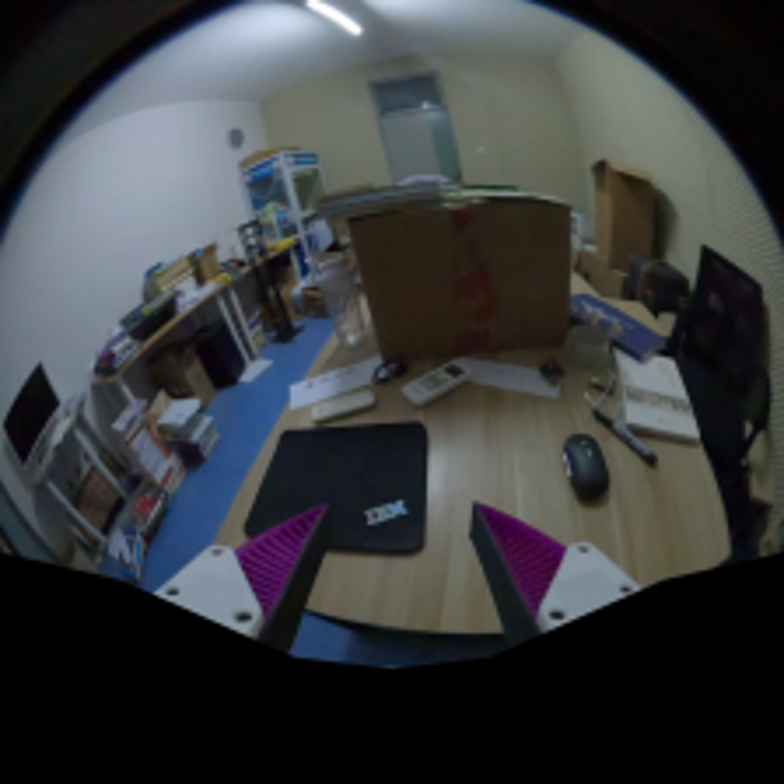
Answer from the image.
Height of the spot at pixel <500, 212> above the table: 28.7 centimetres
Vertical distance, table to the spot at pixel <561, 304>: 10.0 centimetres
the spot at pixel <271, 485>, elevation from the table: 0.0 centimetres
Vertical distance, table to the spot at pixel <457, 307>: 11.1 centimetres
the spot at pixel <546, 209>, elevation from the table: 29.4 centimetres
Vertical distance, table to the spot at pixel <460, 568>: 0.0 centimetres
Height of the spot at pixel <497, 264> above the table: 19.0 centimetres
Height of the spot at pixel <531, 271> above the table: 17.5 centimetres
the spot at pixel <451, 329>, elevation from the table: 6.6 centimetres
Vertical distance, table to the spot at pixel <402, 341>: 5.0 centimetres
